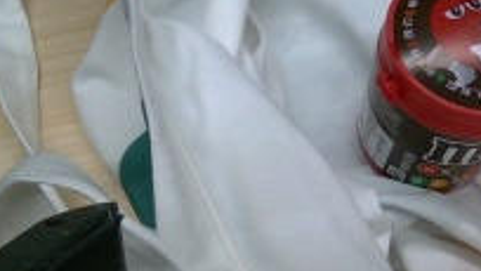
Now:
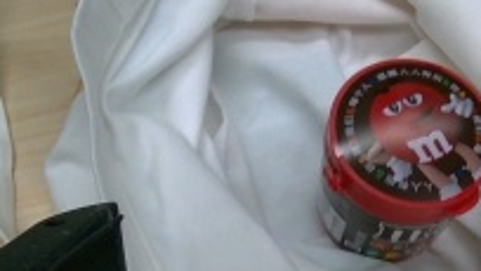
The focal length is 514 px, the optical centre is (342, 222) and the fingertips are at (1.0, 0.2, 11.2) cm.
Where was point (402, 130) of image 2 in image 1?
[465, 35]
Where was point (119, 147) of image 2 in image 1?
[155, 52]
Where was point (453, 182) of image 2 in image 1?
out of view
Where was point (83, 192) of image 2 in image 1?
[113, 109]
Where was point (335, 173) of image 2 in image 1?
[391, 79]
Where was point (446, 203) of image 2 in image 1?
out of view
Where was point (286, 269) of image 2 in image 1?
[333, 183]
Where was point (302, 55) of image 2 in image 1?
out of view
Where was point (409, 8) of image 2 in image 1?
out of view
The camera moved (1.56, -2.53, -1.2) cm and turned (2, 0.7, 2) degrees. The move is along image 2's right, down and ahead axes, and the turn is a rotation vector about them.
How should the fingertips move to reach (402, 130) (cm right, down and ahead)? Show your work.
Match in image 1: (465, 35)
Lens distortion: small
Corrected for the turn = (465, 35) rotated by (-2, -0.7, -2) degrees = (451, 52)
Parallax in y = 52 − 130 = -78 px
Pixels from centre = 52 − 222 = -170 px
Depth = (focal length × move down − pixels from centre × move ahead) ÷ parallax = (514 × (-2.53) − (-170) × (-1.2)) ÷ (-78) = (-1300.42 − 204) ÷ (-78) = -1504.42 ÷ (-78) = 19.3 cm
Right of the camera = (x − centre x) × depth ÷ focal length = (402 − 342) × 19.3 ÷ 514 = 2.3 cm
Down from the camera = (y − centre y) × depth ÷ focal length = (130 − 222) × 19.3 ÷ 514 = -3.5 cm
Offset = (right, down, depth) − fingertips = (2.3, -3.5, 19.3) − (1.0, 0.2, 11.2) = (1.3, -3.7, 8.1) cm
Between the fingers? no
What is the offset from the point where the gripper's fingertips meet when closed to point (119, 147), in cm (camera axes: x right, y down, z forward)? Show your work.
Match in image 1: (155, 52)
Lens distortion: small
Corrected for the turn = (155, 52) rotated by (-2, -0.7, -2) degrees = (144, 78)
Parallax in y = 78 − 147 = -69 px
Pixels from centre = 78 − 222 = -144 px
Depth = (focal length × move down − pixels from centre × move ahead) ÷ parallax = (514 × (-2.53) − (-144) × (-1.2)) ÷ (-69) = (-1300.42 − 172.8) ÷ (-69) = -1473.22 ÷ (-69) = 21.4 cm
Right of the camera = (x − centre x) × depth ÷ focal length = (119 − 342) × 21.4 ÷ 514 = -9.3 cm
Down from the camera = (y − centre y) × depth ÷ focal length = (147 − 222) × 21.4 ÷ 514 = -3.1 cm
Offset = (right, down, depth) − fingertips = (-9.3, -3.1, 21.4) − (1.0, 0.2, 11.2) = (-10.3, -3.3, 10.2) cm
Between the fingers? no
